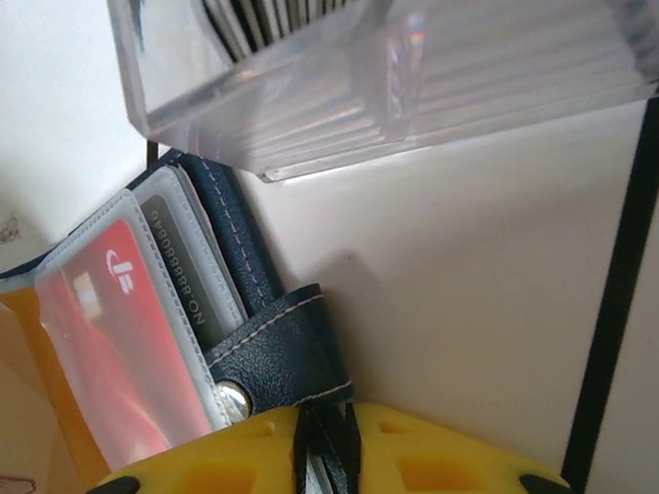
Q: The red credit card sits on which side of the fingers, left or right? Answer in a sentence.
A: Compared with the jaws, the red credit card is off to the left.
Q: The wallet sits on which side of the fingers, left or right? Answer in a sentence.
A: Compared with the jaws, the wallet is off to the left.
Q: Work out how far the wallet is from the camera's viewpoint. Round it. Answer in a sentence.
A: The image puts the wallet at a depth of 12cm.
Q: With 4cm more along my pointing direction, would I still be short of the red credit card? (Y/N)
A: N
